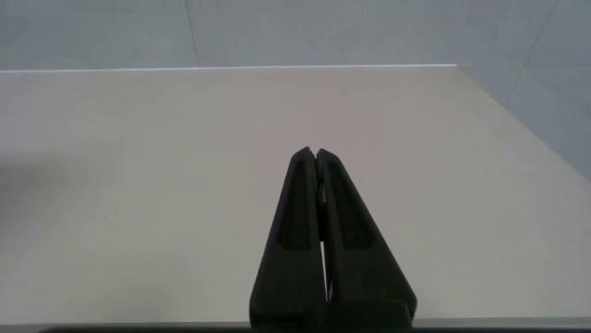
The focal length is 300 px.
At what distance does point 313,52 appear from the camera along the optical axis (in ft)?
2.254

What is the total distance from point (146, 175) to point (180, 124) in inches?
4.44

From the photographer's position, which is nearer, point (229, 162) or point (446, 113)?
point (229, 162)

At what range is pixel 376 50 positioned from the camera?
71.8 cm

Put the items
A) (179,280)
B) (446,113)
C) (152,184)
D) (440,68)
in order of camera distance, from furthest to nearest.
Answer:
1. (440,68)
2. (446,113)
3. (152,184)
4. (179,280)

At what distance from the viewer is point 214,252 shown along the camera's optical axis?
12.82 inches

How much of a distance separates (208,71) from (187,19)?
164mm

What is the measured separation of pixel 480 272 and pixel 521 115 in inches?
29.68

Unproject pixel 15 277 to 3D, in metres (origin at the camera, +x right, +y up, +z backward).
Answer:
(-0.284, -0.113, -0.305)

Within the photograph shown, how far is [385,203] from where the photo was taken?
1.226ft

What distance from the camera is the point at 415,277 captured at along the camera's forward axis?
0.309 m

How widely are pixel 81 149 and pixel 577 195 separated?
0.696m

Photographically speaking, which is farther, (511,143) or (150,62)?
(150,62)

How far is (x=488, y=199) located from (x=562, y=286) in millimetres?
114

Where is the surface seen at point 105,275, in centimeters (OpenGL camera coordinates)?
(-19.3, -11.0, -30.7)

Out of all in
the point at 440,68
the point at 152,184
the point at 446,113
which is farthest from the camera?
the point at 440,68

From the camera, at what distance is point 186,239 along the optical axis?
33.6 cm

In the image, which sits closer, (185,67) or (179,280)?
(179,280)

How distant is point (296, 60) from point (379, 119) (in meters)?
0.267

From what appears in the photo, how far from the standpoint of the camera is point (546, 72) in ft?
2.525

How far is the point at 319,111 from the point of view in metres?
0.508

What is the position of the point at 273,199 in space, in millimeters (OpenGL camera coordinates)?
(-25, -40, -376)

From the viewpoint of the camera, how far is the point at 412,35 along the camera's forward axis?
2.296 ft
